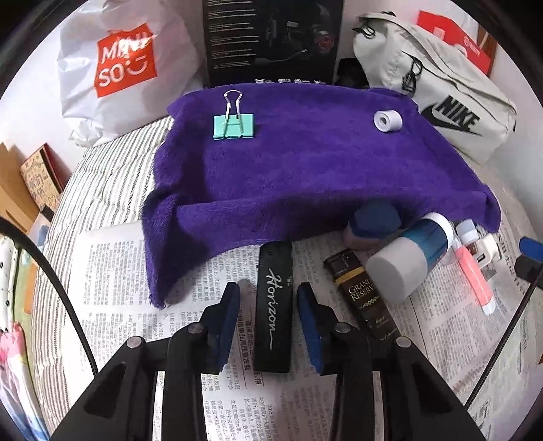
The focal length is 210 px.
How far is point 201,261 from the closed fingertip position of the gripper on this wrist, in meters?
0.048

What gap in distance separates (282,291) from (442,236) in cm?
11.8

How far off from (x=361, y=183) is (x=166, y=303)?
0.597ft

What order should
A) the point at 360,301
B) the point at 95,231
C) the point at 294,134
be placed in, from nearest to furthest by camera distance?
the point at 360,301 < the point at 95,231 < the point at 294,134

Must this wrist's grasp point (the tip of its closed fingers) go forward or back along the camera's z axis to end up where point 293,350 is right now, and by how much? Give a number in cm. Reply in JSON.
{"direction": "back", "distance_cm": 2.3}

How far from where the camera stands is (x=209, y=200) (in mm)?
156

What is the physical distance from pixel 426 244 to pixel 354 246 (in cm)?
5.1

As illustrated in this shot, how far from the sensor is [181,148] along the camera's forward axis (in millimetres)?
157

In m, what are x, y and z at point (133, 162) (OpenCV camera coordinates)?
(-0.158, -0.086, 0.196)

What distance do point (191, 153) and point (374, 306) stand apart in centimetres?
18.7

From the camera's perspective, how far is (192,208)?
0.366ft

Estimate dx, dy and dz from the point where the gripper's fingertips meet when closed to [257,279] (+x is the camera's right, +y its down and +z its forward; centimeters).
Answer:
(-0.7, -0.7, 0.0)

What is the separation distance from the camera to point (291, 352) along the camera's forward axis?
4.20 inches

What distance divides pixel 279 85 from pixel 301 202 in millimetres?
204

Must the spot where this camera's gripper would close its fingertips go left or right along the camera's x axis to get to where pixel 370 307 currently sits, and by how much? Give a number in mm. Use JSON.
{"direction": "right", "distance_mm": 63}

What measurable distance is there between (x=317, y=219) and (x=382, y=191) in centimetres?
4.9

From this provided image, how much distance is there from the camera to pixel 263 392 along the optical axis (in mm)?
93

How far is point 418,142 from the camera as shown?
8.58 inches

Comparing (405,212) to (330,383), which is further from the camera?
(405,212)

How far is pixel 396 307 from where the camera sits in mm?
118

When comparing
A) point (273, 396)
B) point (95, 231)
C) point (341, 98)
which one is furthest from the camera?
point (341, 98)

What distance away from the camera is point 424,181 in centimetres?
17.7

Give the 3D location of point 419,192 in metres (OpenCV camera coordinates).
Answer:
(0.112, -0.032, 0.122)

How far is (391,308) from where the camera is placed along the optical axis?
118 millimetres

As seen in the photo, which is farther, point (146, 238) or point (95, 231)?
point (95, 231)

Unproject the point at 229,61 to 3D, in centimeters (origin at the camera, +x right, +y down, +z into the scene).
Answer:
(-5.8, -26.2, 22.7)

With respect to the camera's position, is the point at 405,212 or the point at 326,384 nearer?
the point at 326,384
